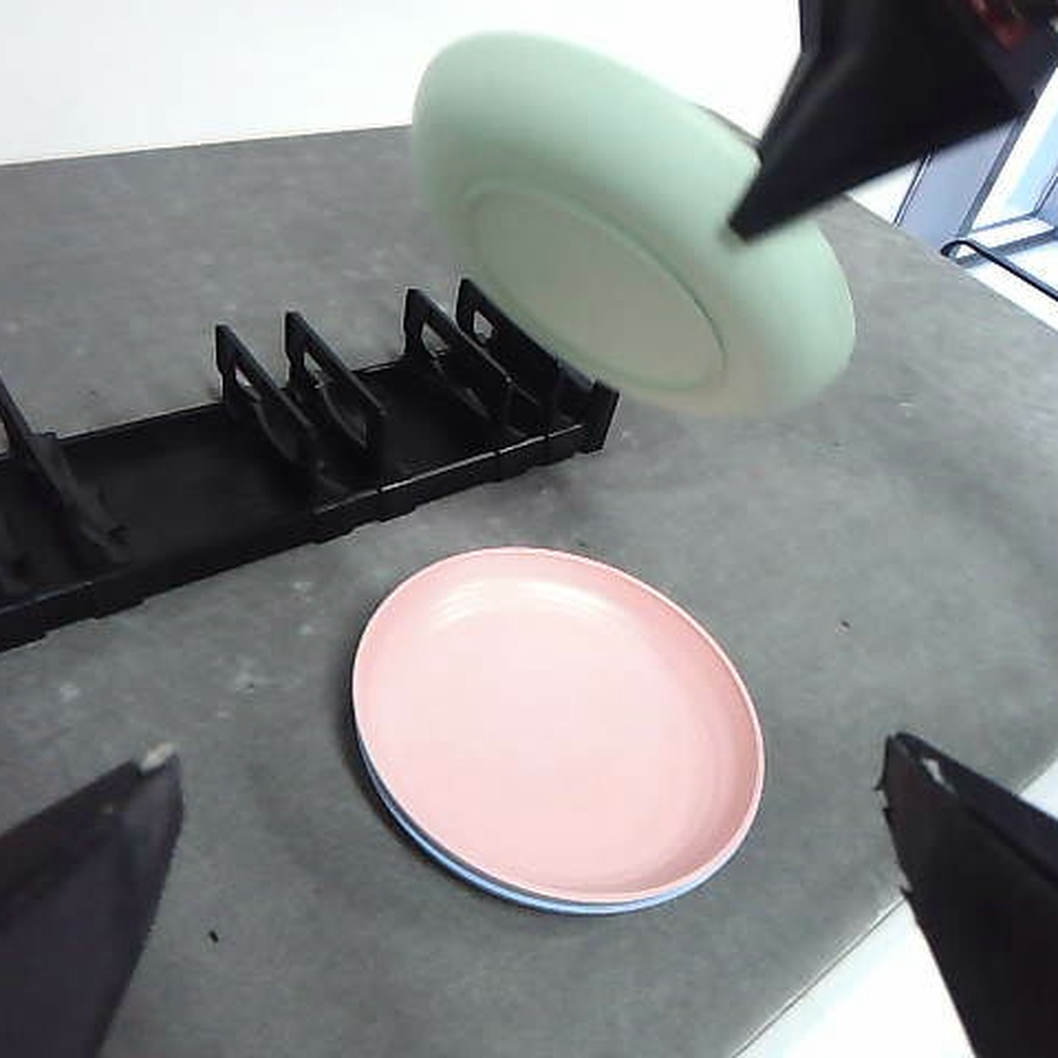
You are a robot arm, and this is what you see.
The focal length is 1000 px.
Width-wise, the pink plate comes in at two hundred millimetres.
The rack sits five hundred seventy-nine millimetres from the camera.
